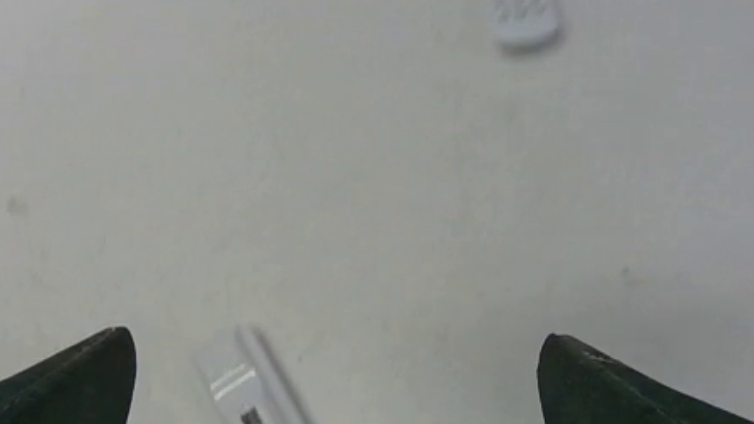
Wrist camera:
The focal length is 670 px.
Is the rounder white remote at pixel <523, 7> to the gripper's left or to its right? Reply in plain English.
From the hand's current position, the rounder white remote at pixel <523, 7> is to the right.
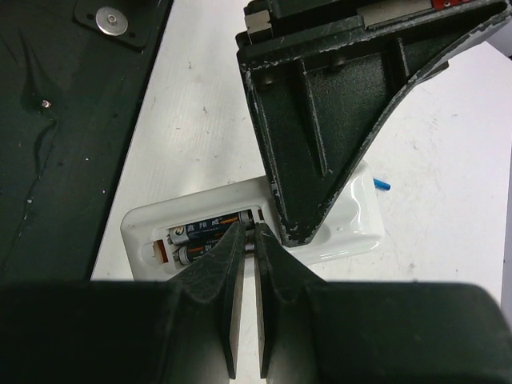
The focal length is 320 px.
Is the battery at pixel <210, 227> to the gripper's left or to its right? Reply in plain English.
From the hand's current position, the battery at pixel <210, 227> is to the left.
